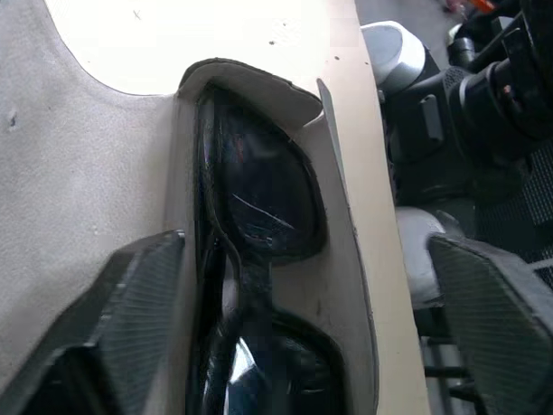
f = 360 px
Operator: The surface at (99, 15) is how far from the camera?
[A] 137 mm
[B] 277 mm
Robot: A
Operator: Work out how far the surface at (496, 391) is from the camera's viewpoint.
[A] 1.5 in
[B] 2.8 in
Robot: B
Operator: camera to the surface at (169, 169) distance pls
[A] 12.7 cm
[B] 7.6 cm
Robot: A
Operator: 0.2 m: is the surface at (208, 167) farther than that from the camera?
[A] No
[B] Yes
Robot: A
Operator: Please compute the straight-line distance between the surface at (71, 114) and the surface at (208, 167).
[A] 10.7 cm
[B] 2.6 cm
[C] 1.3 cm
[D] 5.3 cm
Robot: D
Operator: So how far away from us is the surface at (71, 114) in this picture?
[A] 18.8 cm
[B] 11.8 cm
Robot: B
